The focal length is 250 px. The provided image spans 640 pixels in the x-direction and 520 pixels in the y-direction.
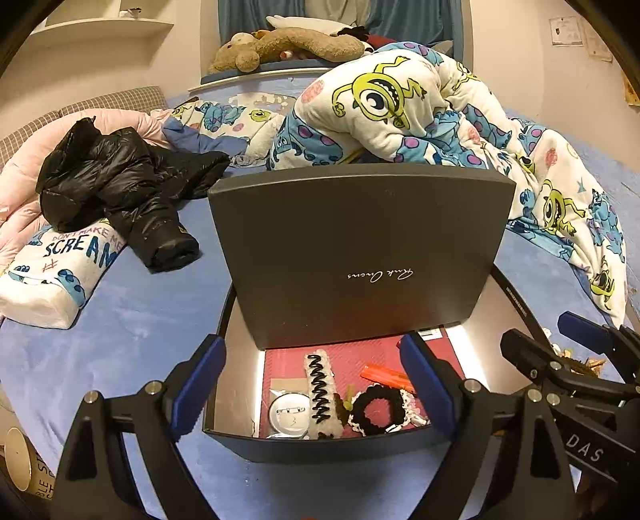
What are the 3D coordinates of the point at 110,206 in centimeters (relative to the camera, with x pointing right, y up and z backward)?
(-51.9, 15.7, -45.4)

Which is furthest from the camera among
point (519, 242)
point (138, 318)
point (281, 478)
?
point (519, 242)

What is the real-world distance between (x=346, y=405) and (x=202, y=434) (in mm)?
171

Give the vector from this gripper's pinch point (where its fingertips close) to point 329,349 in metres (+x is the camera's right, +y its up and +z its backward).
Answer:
(0.021, -0.072, -0.179)

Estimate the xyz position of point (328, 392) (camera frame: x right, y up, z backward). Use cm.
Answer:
(1.5, -12.7, -22.8)

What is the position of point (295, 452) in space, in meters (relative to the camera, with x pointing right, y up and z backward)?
(-0.014, -0.139, -0.147)

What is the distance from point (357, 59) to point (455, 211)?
55.6 centimetres

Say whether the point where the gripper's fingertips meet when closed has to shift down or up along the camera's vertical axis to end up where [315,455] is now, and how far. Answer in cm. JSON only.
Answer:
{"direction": "down", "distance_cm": 12.1}

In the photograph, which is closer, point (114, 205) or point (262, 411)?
point (262, 411)

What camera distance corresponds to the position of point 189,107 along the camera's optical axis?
96.6 cm

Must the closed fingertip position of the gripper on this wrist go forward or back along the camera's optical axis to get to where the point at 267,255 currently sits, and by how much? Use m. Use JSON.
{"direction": "forward", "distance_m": 0.095}

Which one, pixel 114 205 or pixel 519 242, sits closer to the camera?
pixel 114 205

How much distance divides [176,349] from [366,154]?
0.630m

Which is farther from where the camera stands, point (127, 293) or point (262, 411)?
point (127, 293)

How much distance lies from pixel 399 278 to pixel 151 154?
3.217ft

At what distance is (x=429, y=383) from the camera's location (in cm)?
8.0

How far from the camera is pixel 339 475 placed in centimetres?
18.5

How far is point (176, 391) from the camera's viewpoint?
2.65 inches

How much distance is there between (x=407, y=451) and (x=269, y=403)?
165 mm

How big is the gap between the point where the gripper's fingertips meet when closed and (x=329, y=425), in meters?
0.118

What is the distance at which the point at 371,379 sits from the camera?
264 millimetres

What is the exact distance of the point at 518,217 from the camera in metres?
0.547

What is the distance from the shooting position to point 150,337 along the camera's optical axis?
320mm

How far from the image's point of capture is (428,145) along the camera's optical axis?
51.1cm

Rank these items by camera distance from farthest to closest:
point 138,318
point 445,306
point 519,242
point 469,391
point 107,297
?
point 519,242
point 107,297
point 138,318
point 445,306
point 469,391

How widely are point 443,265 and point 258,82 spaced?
4.336ft

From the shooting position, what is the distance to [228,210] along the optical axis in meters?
0.198
